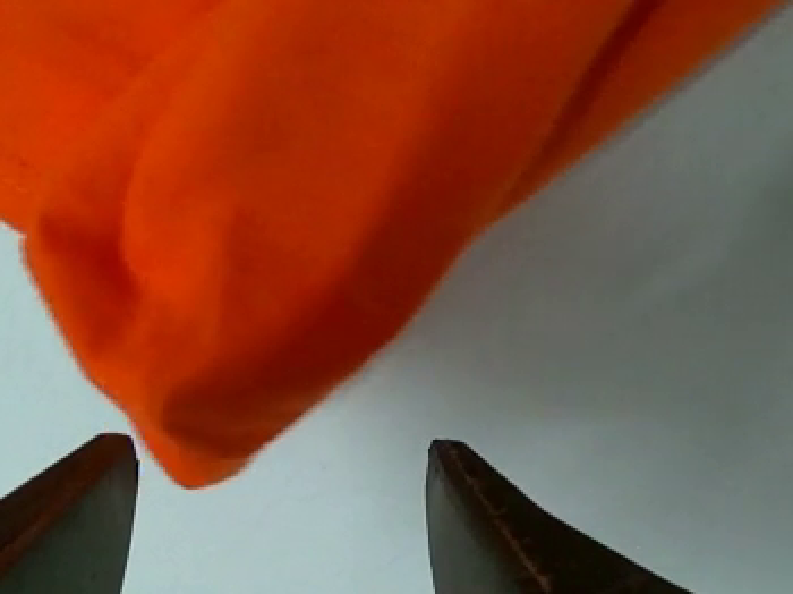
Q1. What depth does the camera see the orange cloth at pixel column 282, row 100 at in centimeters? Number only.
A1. 13.4

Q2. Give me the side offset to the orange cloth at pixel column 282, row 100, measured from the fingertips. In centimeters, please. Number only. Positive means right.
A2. 0.1

